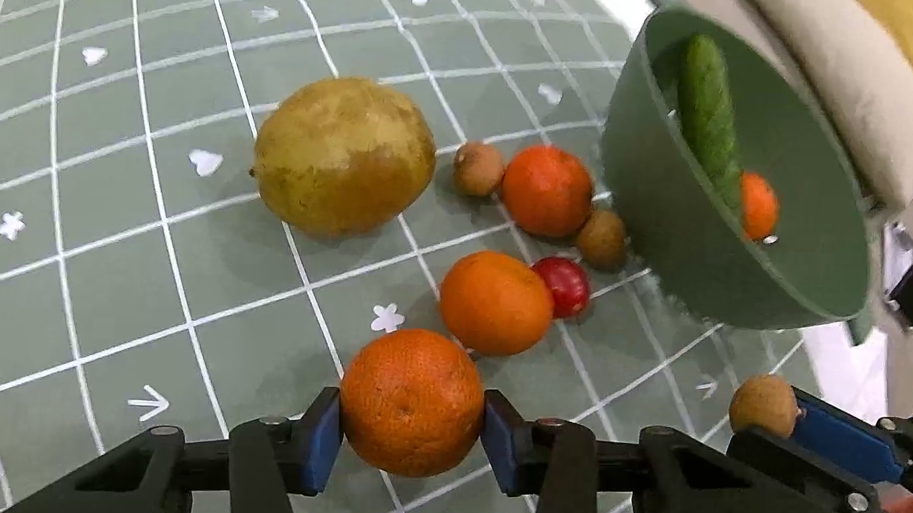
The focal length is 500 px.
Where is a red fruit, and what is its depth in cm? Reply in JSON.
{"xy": [571, 293], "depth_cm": 20.2}
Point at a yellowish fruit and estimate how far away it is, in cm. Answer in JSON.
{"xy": [345, 151], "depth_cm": 15.9}
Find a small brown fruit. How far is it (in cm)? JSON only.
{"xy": [478, 163], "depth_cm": 21.7}
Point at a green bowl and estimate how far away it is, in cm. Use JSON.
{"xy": [812, 278], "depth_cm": 23.7}
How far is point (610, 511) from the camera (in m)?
0.193
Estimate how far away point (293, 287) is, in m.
0.194
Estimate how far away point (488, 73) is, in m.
0.268
